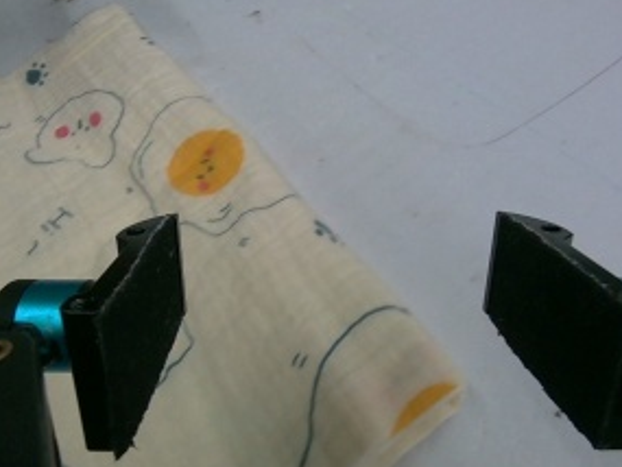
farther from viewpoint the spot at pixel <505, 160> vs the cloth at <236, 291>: spot at pixel <505, 160>
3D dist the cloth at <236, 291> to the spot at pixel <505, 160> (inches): 5
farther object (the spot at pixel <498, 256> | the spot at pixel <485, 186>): spot at pixel <485, 186>
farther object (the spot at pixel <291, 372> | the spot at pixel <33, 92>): spot at pixel <33, 92>
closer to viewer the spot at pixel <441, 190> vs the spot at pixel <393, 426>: spot at pixel <393, 426>
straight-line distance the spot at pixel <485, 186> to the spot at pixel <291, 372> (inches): 4
